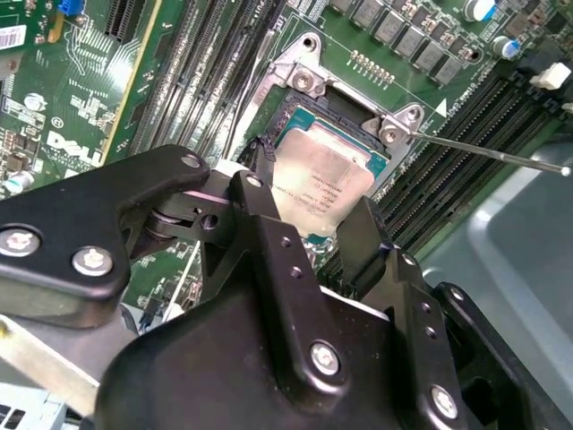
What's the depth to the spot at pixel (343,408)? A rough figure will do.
It's roughly 6 cm from the lens.
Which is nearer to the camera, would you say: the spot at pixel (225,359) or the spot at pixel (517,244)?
The spot at pixel (225,359) is the nearer one.
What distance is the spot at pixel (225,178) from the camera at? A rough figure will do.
It's 12 cm away.
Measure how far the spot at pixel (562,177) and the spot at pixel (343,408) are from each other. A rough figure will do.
I'd say 16 cm.
